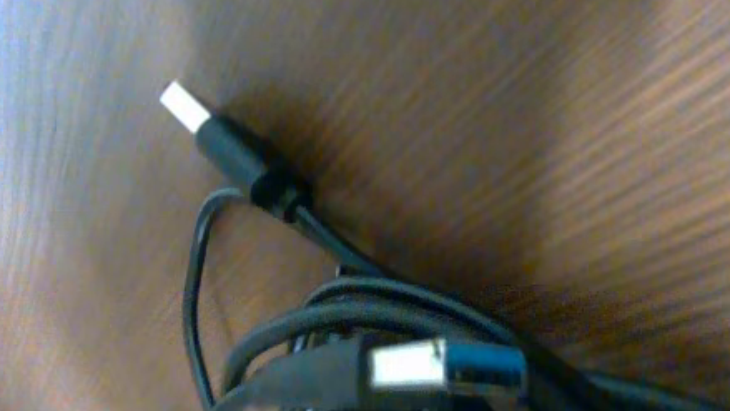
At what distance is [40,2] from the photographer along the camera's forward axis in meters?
0.152

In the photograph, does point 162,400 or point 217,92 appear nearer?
point 217,92

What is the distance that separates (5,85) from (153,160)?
0.092 m

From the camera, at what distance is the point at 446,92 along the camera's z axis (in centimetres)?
7.3

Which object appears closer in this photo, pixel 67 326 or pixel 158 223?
pixel 158 223

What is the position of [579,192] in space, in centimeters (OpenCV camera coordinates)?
(2.7, -0.2, 6.4)

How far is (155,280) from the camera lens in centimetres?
16.9

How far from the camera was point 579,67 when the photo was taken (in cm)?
5.9

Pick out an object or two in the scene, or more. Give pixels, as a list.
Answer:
- loose plug (190, 107)

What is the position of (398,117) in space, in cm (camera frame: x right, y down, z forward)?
(0.5, -1.3, 8.0)

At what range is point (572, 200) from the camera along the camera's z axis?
0.215ft

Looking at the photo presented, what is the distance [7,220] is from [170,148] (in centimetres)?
18.1

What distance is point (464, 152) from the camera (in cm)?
7.4

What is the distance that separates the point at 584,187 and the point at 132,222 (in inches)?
5.47

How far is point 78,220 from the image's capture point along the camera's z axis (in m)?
0.197

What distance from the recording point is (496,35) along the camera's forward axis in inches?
2.55

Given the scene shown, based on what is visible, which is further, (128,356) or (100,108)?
(128,356)
